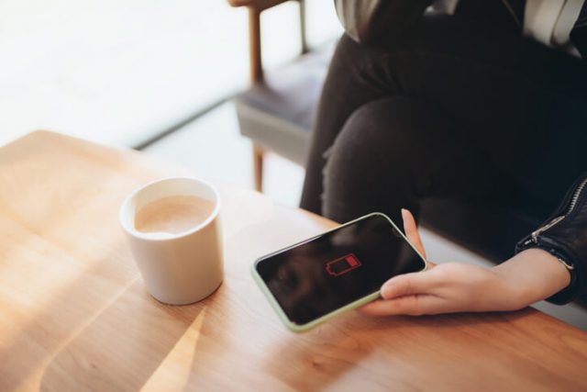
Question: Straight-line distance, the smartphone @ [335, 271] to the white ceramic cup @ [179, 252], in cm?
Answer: 13

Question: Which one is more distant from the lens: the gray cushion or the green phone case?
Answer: gray cushion

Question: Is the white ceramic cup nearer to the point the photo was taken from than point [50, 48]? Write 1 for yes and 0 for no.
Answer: 1

